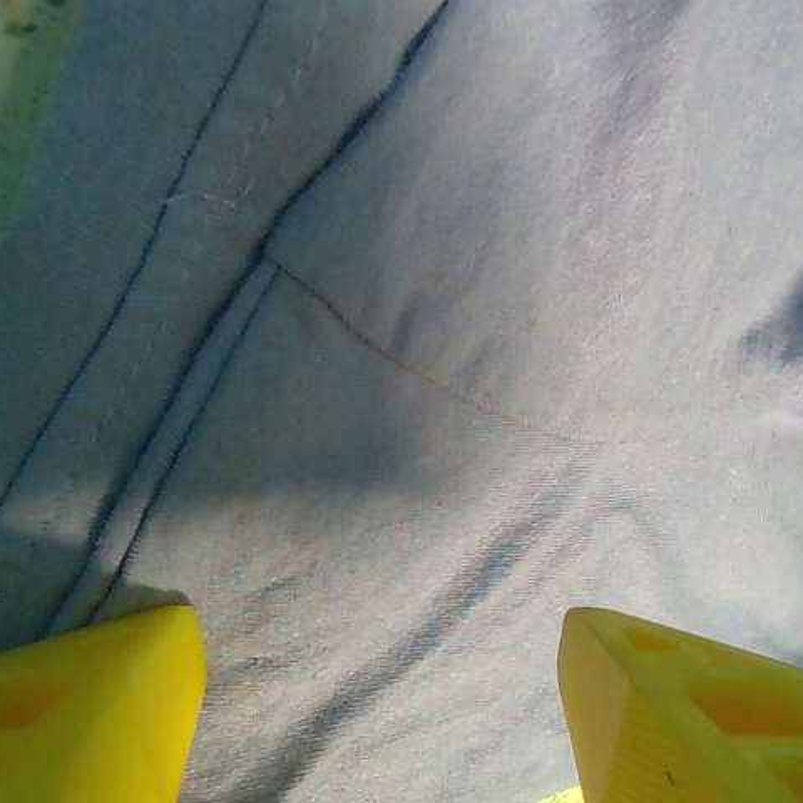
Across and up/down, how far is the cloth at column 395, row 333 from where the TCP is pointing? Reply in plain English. 2 mm right and 37 mm up, then it's aligned.
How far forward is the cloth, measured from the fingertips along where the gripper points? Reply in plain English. 25 mm.
